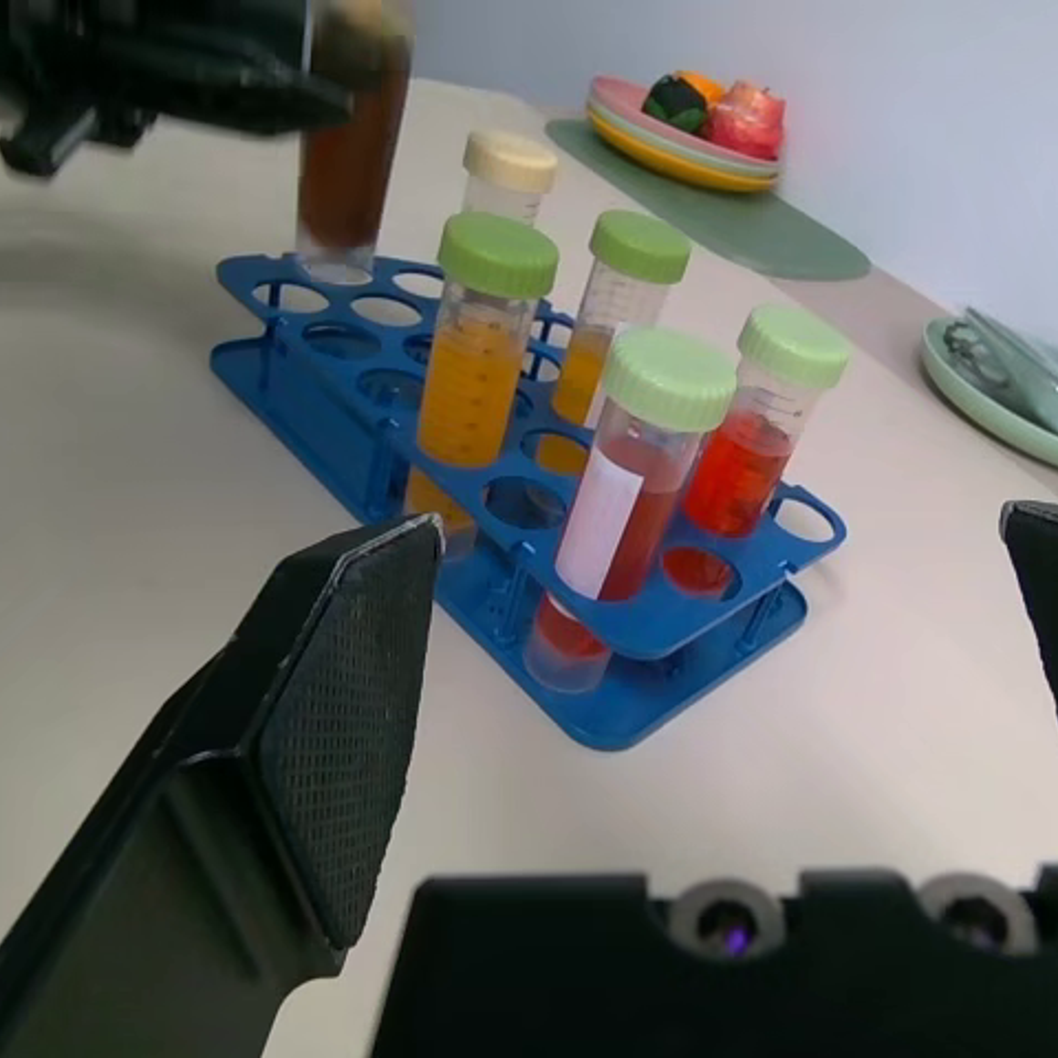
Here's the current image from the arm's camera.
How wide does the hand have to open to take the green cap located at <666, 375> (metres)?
about 0.032 metres

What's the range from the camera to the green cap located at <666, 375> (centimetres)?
about 21.8 centimetres

